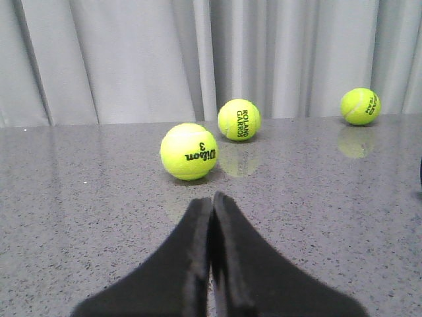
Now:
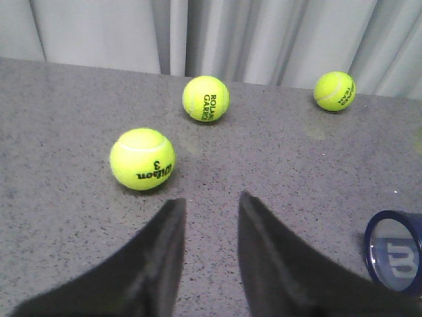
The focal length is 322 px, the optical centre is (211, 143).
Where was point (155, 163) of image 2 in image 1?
[201, 144]
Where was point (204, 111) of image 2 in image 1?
[239, 125]
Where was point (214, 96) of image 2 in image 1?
[246, 111]
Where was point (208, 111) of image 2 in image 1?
[242, 126]
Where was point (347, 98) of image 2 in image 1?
[372, 106]
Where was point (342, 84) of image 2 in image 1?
[364, 94]
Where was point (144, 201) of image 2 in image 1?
[194, 188]
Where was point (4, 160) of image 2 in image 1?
[69, 176]
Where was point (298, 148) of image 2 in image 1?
[335, 148]
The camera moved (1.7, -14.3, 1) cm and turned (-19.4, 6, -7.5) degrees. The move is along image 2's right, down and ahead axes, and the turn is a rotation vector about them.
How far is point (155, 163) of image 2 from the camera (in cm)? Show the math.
Match in image 1: (201, 144)
Lens distortion: small
Corrected for the turn = (201, 144) rotated by (19.4, -6, 7.5) degrees = (173, 27)
Shift in y = 27 - 163 = -136 px
Pixels from centre = 27 - 143 = -116 px
Depth = (focal length × move down - pixels from centre × move ahead) / shift = (322 × (-14.3) - (-116) × 1) / (-136) = (-4604.6 - (-116)) / (-136) = -4488.6 / (-136) = 33.0 cm
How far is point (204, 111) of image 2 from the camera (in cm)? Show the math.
Match in image 1: (239, 125)
Lens distortion: small
Corrected for the turn = (239, 125) rotated by (19.4, -6, 7.5) degrees = (216, 12)
Shift in y = 12 - 111 = -99 px
Pixels from centre = 12 - 143 = -131 px
Depth = (focal length × move down - pixels from centre × move ahead) / shift = (322 × (-14.3) - (-131) × 1) / (-99) = (-4604.6 - (-131)) / (-99) = -4473.6 / (-99) = 45.2 cm
